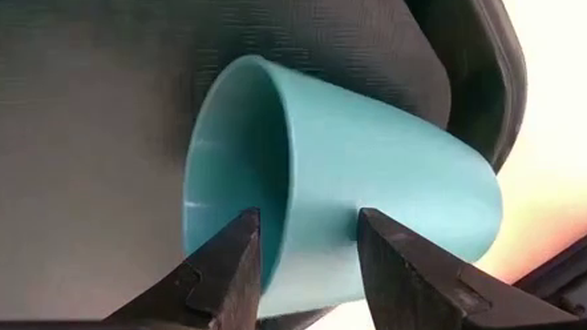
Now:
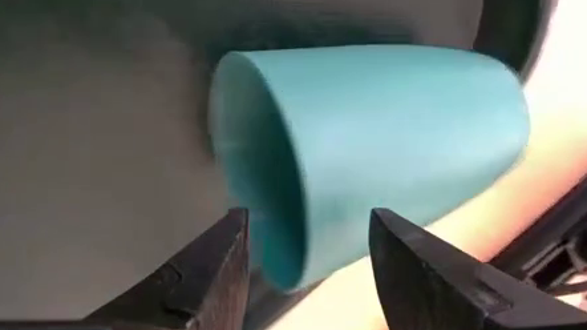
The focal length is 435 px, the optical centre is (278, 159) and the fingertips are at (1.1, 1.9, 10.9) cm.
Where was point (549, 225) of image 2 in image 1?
[528, 287]
